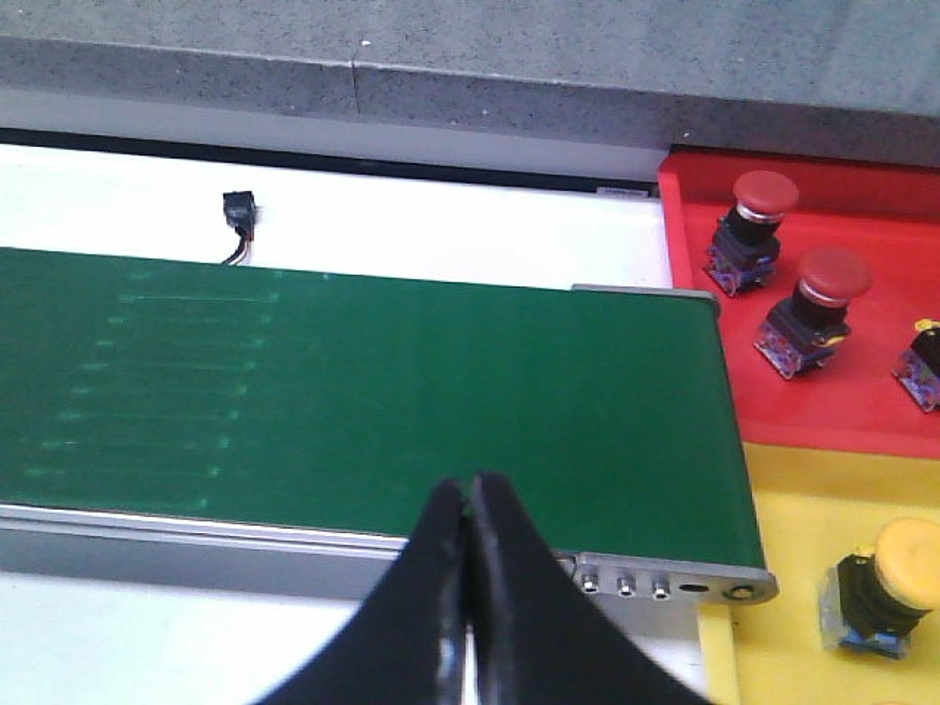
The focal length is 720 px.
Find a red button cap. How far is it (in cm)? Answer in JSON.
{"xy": [765, 191], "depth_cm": 43.2}
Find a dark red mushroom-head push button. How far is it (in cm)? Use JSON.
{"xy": [745, 248], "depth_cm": 45.4}
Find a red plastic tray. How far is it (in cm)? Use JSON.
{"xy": [873, 209], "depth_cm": 52.7}
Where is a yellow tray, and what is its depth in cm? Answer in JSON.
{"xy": [824, 500], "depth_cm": 38.3}
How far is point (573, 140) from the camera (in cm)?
51.3
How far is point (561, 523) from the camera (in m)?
0.30
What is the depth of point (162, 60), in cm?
49.3
